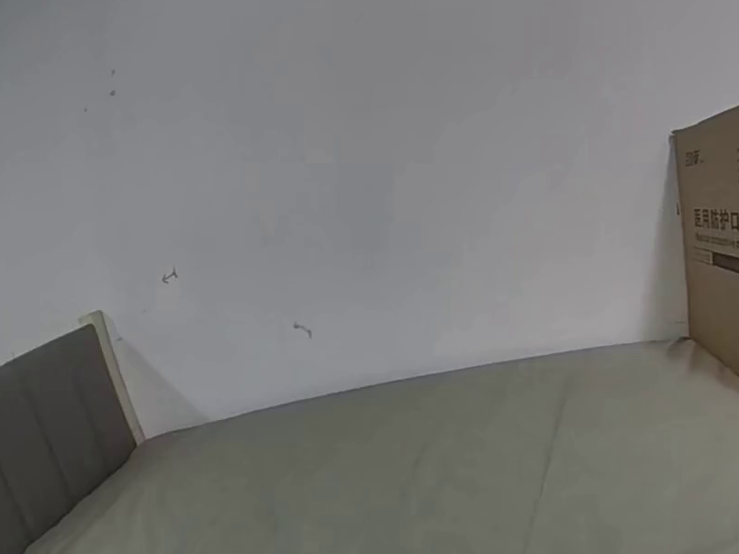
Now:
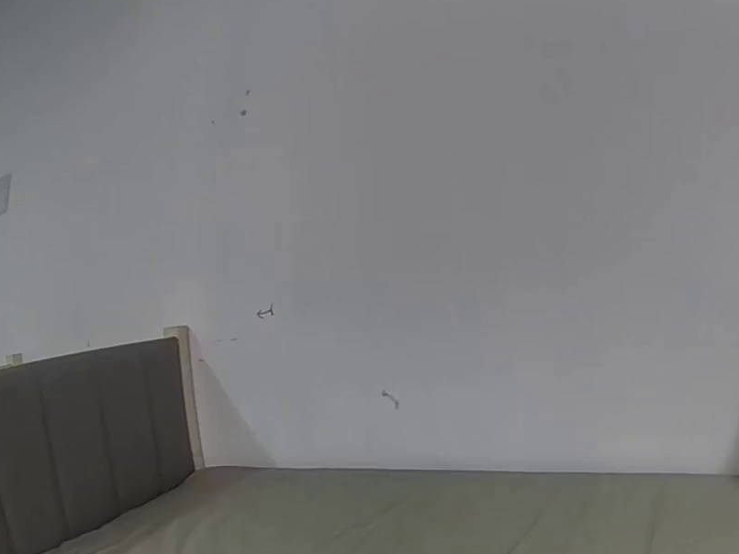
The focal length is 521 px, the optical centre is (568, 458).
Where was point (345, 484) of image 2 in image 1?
[274, 420]
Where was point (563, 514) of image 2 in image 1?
[478, 402]
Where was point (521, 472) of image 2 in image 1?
[440, 373]
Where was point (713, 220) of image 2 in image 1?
[589, 95]
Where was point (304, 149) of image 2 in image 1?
[176, 111]
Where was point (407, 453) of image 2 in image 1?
[329, 378]
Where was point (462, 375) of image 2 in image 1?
[365, 291]
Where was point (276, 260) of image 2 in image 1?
[170, 223]
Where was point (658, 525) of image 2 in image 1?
[570, 396]
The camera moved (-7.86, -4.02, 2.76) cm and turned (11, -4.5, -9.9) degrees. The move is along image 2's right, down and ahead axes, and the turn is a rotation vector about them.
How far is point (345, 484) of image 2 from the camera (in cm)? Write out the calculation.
Same point in image 1: (274, 420)
Lens distortion: too large to triangulate
Depth ≈ 108.1 cm
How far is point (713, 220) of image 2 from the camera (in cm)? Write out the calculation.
Same point in image 1: (589, 95)
Lens distortion: too large to triangulate
Depth ≈ 106.3 cm
